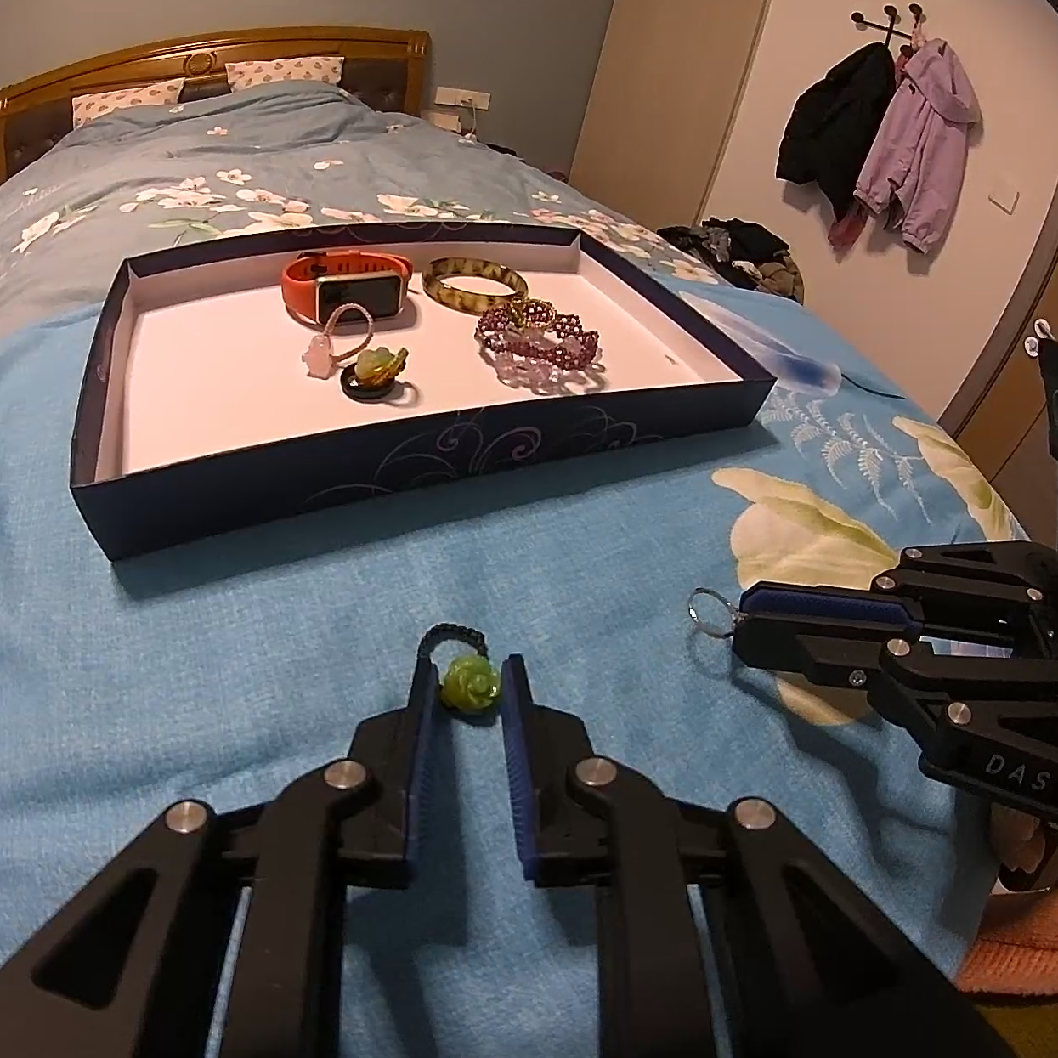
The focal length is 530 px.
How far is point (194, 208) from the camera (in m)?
0.447
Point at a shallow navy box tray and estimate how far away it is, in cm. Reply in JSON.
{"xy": [204, 427], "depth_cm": 17.7}
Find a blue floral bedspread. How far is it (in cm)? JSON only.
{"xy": [58, 695], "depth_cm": 10.4}
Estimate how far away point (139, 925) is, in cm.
4.3
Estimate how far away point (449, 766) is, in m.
0.118
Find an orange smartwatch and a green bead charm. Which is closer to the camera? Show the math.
Orange smartwatch: at (317, 285), depth ≈ 21.3 cm
Green bead charm: at (468, 683), depth ≈ 12.5 cm
Comparison: 12.5 < 21.3
Closer: green bead charm
